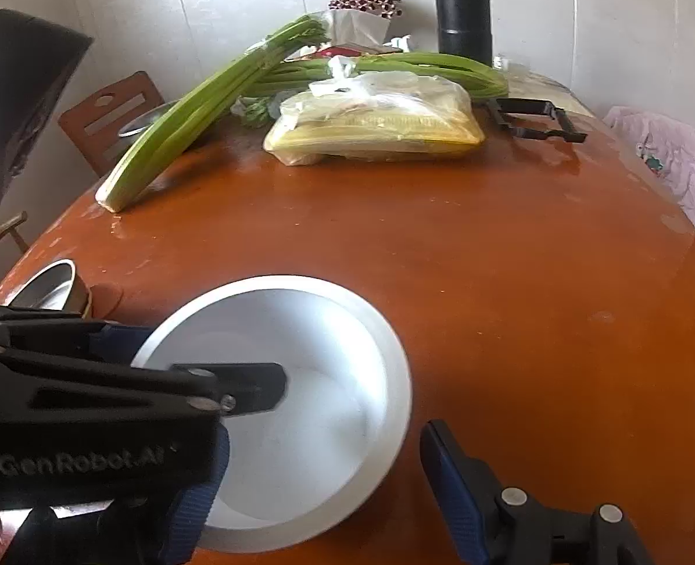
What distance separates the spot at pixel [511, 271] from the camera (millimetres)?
about 214 millimetres

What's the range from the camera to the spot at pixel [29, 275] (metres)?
about 0.305 metres

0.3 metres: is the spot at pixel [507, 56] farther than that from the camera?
yep

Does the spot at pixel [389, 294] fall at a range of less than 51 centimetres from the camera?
yep

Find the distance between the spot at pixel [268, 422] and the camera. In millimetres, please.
about 142 millimetres

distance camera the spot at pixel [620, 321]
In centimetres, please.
about 17.6 centimetres

